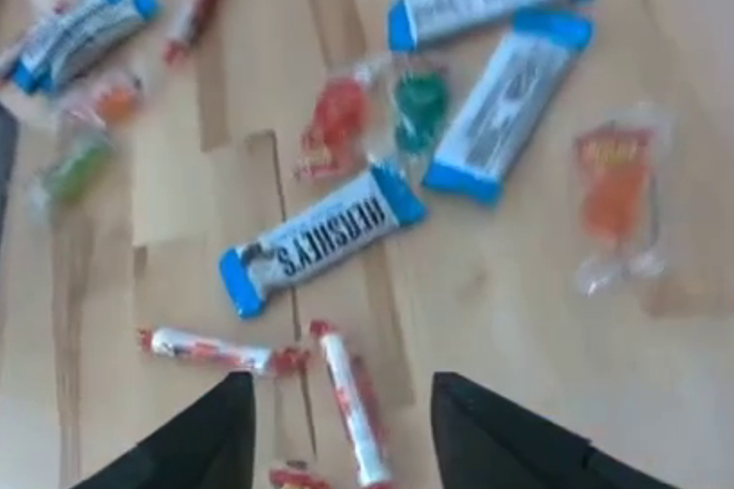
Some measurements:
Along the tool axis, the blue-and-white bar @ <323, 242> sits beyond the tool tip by 15.3 centimetres.
